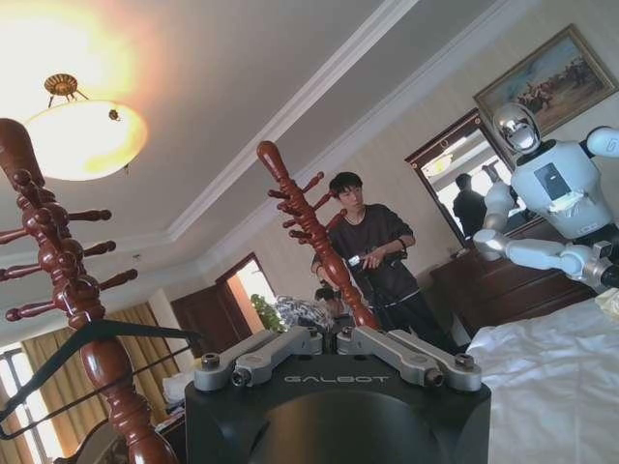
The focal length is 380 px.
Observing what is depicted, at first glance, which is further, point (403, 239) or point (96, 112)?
point (403, 239)

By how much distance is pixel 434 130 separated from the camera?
3.493 metres

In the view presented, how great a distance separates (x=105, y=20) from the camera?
169.2 centimetres

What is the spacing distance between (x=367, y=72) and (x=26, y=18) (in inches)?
89.32

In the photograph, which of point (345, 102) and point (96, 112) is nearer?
point (96, 112)

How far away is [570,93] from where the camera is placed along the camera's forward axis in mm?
2882

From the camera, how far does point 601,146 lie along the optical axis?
143.2 centimetres

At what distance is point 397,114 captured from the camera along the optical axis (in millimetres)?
3674

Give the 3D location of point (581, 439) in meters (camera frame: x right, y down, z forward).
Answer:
(0.531, 0.392, 0.723)

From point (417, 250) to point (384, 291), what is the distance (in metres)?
1.494

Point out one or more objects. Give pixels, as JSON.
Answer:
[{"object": "hanger", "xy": [88, 338]}]

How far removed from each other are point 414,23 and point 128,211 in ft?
9.313

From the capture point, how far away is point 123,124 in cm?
178.0

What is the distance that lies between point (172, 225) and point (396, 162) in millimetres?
2527

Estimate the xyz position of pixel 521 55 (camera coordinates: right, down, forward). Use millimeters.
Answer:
(1746, -1451, 3028)

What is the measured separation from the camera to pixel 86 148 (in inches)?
70.78

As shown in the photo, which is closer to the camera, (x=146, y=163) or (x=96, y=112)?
(x=96, y=112)

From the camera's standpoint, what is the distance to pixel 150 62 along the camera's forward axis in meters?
2.030
